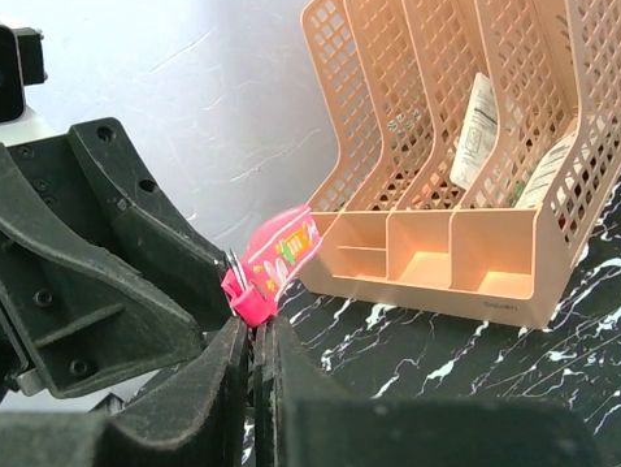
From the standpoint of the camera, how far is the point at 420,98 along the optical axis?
712mm

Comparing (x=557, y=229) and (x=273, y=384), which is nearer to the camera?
(x=273, y=384)

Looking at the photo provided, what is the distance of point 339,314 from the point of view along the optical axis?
62.8 centimetres

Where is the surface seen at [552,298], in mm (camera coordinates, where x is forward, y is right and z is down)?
(460, 214, 58)

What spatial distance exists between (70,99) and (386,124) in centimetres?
41.3

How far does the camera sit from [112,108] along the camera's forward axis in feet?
2.250

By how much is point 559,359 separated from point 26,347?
0.400 meters

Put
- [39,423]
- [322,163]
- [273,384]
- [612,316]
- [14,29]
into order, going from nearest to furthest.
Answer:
1. [39,423]
2. [273,384]
3. [14,29]
4. [612,316]
5. [322,163]

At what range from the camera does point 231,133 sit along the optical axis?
0.760m

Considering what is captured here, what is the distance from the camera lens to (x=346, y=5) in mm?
629

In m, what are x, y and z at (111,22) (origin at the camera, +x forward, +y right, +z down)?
(0.660, -0.258, -0.271)

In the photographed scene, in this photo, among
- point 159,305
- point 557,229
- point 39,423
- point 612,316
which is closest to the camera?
point 39,423

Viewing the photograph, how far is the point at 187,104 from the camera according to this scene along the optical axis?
0.725m

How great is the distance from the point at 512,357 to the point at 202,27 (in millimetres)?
568

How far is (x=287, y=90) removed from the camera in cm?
77.8

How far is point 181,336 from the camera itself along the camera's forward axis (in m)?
0.153

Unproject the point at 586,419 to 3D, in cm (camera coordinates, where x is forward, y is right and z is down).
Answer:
(37.8, 20.4, 13.8)

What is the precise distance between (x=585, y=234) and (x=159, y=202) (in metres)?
0.442

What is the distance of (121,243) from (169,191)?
554mm

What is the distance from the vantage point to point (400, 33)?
684 mm

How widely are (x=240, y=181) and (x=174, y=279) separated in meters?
0.602

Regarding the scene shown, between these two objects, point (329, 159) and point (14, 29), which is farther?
point (329, 159)

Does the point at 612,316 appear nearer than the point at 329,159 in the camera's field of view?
Yes
